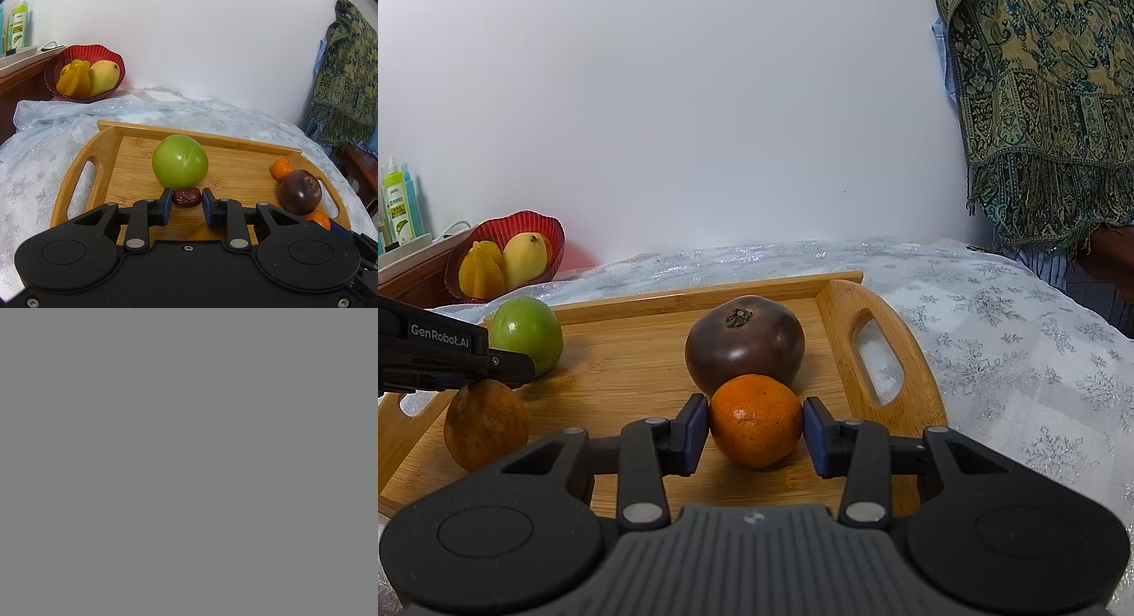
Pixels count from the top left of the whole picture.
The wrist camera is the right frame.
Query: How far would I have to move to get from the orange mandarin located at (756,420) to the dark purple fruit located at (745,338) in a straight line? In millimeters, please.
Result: 68 mm.
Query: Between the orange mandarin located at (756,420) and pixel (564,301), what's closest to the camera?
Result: The orange mandarin located at (756,420).
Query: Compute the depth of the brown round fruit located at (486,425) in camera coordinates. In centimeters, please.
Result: 14.5 cm.
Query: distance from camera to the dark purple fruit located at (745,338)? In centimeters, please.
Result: 19.3 cm.
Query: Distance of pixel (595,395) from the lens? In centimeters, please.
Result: 23.0 cm.
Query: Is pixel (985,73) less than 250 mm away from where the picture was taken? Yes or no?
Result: No.
